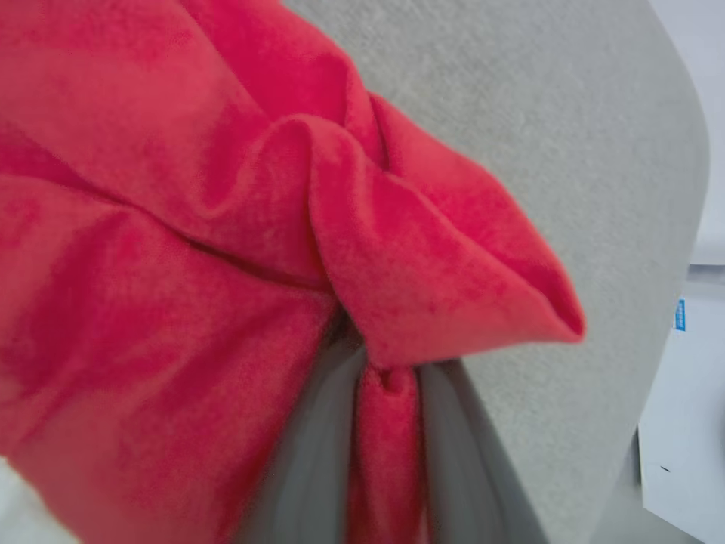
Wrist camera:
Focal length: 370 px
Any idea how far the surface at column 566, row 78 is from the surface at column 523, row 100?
4.1 centimetres
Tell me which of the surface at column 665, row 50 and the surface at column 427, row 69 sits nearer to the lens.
the surface at column 427, row 69
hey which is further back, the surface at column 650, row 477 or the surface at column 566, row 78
the surface at column 650, row 477
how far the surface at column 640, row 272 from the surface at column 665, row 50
18.3 centimetres
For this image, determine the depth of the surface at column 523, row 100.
17.9 centimetres
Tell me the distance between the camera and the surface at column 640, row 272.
24.4 centimetres
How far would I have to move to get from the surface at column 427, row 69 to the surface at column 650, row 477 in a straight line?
115.3 centimetres
